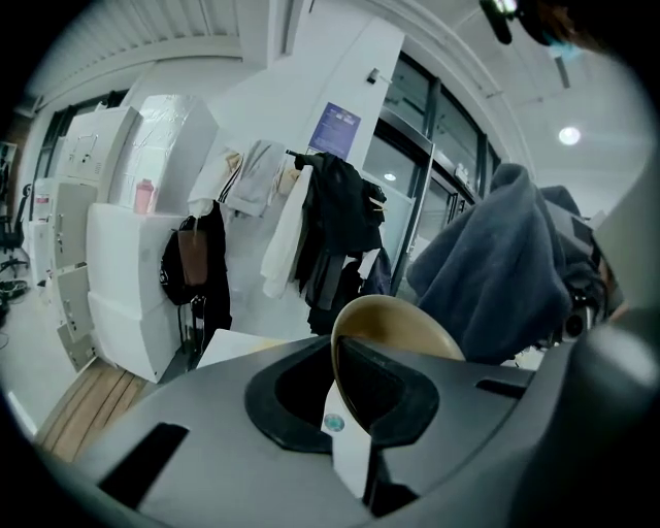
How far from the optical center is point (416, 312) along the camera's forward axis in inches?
5.21

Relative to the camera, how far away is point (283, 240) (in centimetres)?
65.9

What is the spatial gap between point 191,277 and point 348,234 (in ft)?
2.627

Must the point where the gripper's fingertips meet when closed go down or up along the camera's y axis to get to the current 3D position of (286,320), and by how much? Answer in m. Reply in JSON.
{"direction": "down", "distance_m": 0.427}

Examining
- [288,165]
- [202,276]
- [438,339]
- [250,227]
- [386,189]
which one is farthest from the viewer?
[386,189]

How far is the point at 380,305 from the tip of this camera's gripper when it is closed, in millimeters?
42

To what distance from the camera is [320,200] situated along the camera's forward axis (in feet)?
2.336

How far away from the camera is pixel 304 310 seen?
47.63 inches

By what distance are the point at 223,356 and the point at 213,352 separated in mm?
28

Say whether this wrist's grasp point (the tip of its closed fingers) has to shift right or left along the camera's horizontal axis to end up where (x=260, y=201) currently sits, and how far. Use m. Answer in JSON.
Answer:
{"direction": "left", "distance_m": 0.357}

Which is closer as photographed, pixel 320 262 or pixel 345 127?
pixel 320 262

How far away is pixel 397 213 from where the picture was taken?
1706 mm

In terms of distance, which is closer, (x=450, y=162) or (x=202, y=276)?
(x=202, y=276)

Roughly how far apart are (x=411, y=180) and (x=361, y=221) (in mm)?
1566

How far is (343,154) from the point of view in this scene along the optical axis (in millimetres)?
1038

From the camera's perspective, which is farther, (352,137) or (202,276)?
(352,137)

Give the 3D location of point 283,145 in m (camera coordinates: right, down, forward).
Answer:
(-0.278, -0.639, 0.727)

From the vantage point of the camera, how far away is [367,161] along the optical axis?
1.521 metres

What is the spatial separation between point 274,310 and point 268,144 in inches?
43.90

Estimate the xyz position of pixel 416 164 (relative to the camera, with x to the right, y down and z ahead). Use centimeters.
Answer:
(109.8, -128.3, 173.2)

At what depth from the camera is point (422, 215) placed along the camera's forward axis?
5.588 feet

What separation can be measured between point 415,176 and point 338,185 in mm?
1636

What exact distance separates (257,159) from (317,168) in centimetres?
30.9

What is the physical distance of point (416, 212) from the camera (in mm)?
1696

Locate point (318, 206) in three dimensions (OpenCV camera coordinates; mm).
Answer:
(-72, -258, 715)

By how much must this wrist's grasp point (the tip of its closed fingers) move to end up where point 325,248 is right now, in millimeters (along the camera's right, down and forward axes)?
(-44, -112, 593)

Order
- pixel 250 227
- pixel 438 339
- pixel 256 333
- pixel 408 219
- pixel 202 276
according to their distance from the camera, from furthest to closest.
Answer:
pixel 408 219, pixel 256 333, pixel 250 227, pixel 202 276, pixel 438 339
